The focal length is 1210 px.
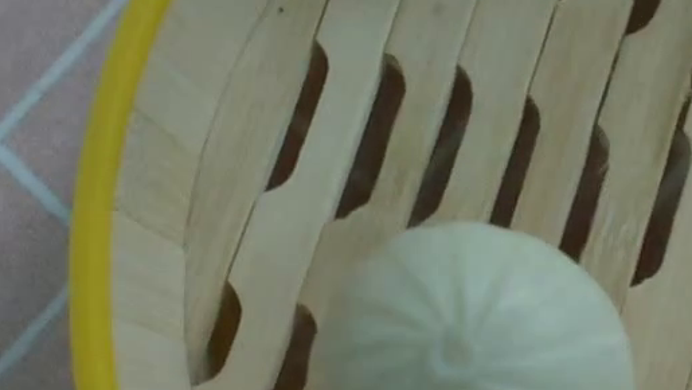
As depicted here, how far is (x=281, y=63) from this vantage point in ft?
0.77

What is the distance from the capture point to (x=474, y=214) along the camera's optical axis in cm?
21.9

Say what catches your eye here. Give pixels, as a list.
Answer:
- steamer basket [117, 160]

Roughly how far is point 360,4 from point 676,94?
0.06 m

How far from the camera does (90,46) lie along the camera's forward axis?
275mm

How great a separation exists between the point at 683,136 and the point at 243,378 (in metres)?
0.09

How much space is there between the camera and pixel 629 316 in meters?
0.21

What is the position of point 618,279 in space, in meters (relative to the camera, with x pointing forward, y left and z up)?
(0.209, -0.048, -0.015)

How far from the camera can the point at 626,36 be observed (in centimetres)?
22.5

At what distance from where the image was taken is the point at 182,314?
0.22 m

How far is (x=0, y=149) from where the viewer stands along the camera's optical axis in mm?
272

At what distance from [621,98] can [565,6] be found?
2.1 centimetres

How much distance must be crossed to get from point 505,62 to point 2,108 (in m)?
0.12

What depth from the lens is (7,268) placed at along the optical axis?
0.863 feet

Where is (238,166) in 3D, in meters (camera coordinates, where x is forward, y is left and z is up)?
(0.230, 0.020, 0.005)
